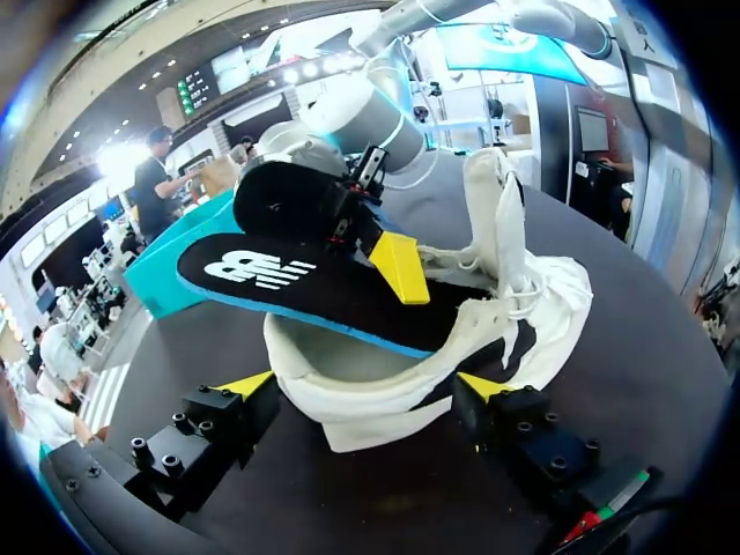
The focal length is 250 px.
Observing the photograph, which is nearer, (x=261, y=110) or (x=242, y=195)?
(x=242, y=195)

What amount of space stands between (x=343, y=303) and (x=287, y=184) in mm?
105

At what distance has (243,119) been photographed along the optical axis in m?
4.37

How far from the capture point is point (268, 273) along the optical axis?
0.382 feet

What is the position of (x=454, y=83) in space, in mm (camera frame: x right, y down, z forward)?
(1511, -3449, 2971)

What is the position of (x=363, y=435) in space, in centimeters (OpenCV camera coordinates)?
(-0.3, 11.1, 15.5)

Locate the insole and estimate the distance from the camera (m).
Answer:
(311, 290), 0.117 m

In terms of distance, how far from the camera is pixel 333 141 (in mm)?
236

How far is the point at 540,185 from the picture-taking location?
1492 millimetres

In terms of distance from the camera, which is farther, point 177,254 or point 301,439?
point 177,254

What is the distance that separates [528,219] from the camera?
1.167ft

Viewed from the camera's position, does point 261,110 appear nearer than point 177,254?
No

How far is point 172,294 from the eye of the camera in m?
0.38

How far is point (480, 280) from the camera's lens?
0.17 m

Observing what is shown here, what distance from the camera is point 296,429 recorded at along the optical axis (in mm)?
186

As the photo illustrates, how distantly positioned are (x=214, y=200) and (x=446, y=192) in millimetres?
668

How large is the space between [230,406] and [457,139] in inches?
190.40

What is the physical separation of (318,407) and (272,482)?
0.365 feet
